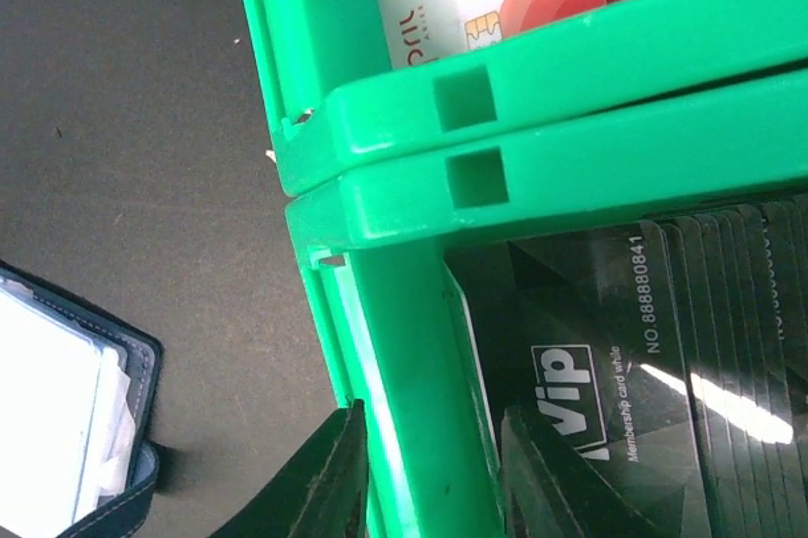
If you covered the right half of this photo with your hand, would most of the strap at 120,518 still be visible?
Answer:
yes
With the camera held level facing north, which way from centre lies the strap at 120,518, west or east?
Answer:
west
